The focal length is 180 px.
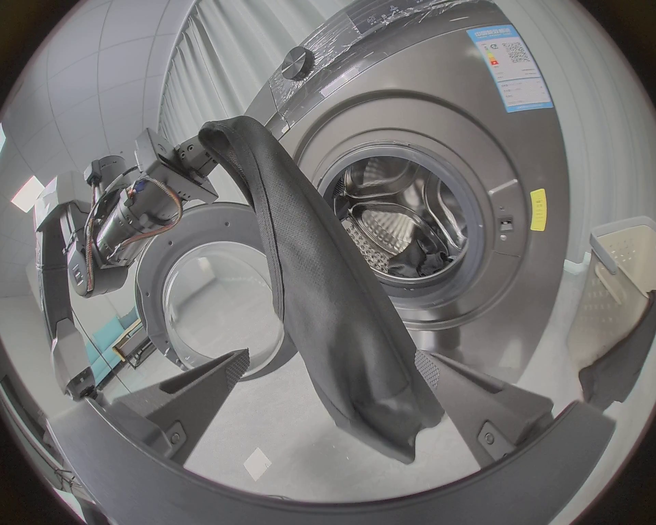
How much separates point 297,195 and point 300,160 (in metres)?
0.24

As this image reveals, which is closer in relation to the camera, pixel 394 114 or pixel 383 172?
pixel 394 114

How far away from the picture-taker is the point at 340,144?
0.26 metres

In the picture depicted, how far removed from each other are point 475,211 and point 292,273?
243mm

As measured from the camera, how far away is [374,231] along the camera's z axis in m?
0.66

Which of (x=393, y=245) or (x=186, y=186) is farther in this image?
(x=393, y=245)

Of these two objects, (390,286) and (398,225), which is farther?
(398,225)

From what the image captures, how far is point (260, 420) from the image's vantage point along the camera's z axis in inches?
20.14

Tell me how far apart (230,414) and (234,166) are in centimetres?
94.4

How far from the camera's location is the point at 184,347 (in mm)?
310

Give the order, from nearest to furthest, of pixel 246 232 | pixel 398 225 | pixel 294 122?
pixel 294 122 → pixel 246 232 → pixel 398 225

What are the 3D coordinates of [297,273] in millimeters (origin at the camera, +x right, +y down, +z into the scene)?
(-23, 8, 126)

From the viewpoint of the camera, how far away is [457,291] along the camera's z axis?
0.882 feet

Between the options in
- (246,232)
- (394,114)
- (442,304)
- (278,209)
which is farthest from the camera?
(246,232)

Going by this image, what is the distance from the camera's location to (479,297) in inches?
9.86

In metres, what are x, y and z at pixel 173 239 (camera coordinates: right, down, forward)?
(-0.316, -0.047, 0.290)

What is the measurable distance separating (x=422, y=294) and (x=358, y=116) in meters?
0.34

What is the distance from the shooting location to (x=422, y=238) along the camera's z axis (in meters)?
0.55

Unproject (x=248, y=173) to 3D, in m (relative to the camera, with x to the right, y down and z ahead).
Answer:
(-0.063, -0.071, 0.126)

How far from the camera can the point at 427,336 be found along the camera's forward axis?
367 millimetres

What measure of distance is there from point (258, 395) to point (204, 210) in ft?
2.49

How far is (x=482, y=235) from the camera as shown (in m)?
0.20

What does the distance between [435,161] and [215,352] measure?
567 millimetres
